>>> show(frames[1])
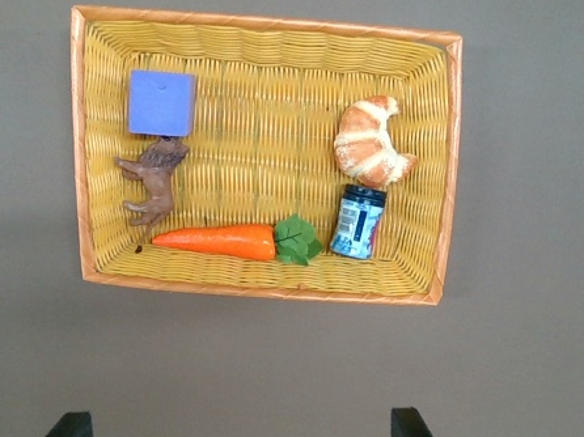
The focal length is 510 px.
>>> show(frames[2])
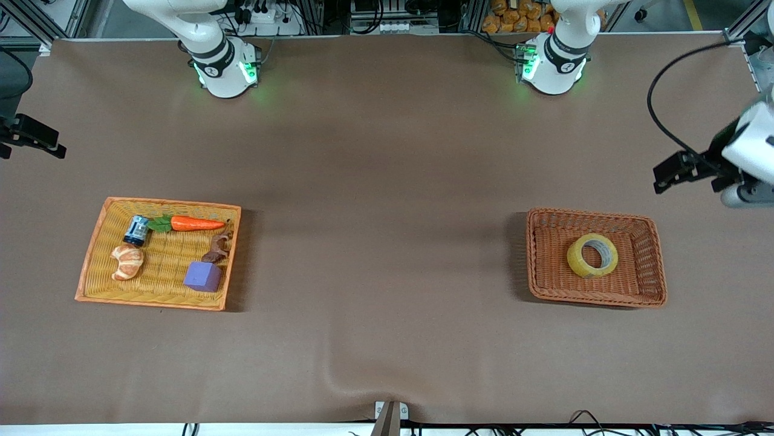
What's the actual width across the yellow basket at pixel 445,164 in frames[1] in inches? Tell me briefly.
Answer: Close to 11.1 inches.
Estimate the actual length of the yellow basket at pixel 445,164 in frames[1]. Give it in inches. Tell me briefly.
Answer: Somewhere around 15.5 inches.
